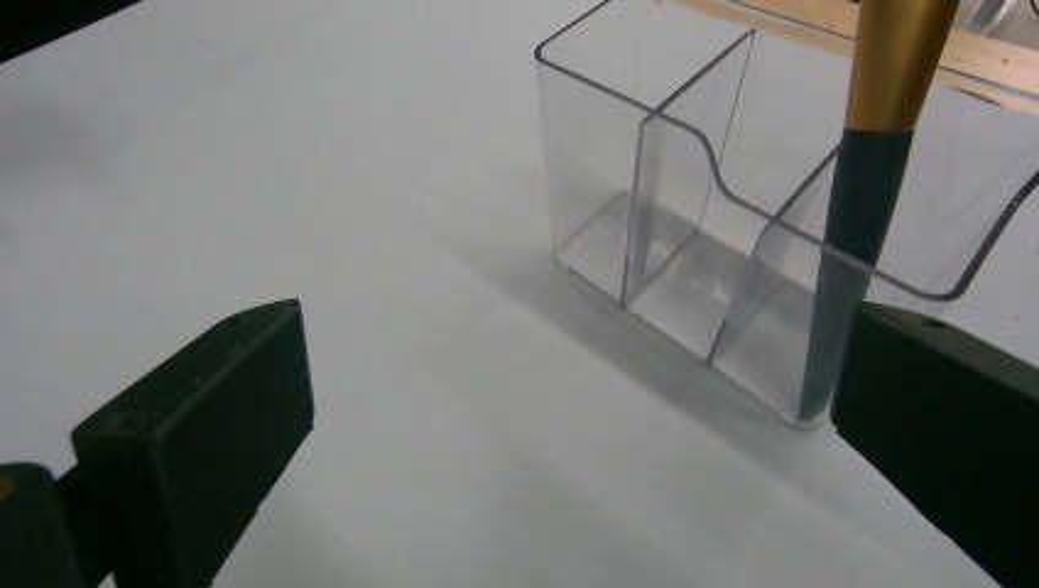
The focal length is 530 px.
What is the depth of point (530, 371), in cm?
21.4
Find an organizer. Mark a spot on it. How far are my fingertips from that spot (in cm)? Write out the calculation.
Where the fingertips would meet: pixel (560, 324), depth ≈ 11.2 cm
Organizer: pixel (694, 104), depth ≈ 16.6 cm
Forward = object depth − fingertip depth = 16.6 − 11.2 = 5.4 cm
Right of the fingertips ≈ 4.6 cm
Down from the fingertips ≈ -6.6 cm
Straight-line distance = √(forward² + right² + down²) = √(5.4² + 4.6² + (-6.6)²) = 9.7 cm
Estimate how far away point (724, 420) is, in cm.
19.5
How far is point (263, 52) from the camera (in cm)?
37.2
